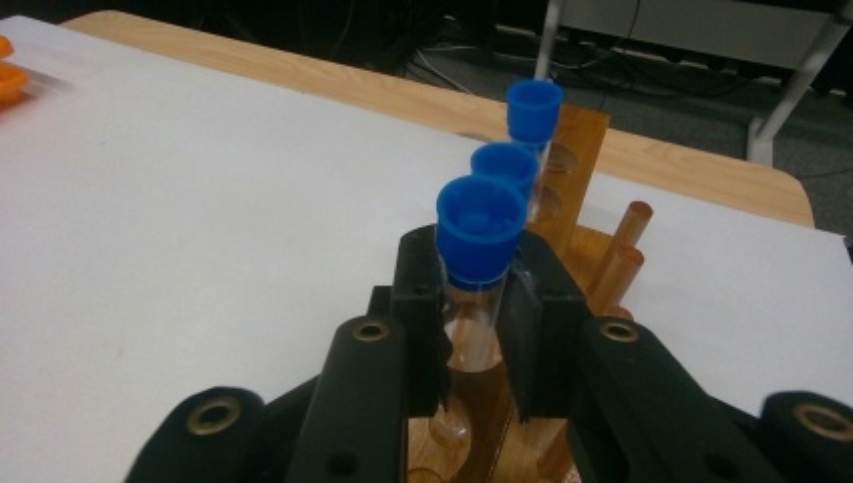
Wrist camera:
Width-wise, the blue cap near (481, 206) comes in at 1.4 centimeters.
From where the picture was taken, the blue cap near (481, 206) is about 8.0 centimeters away.
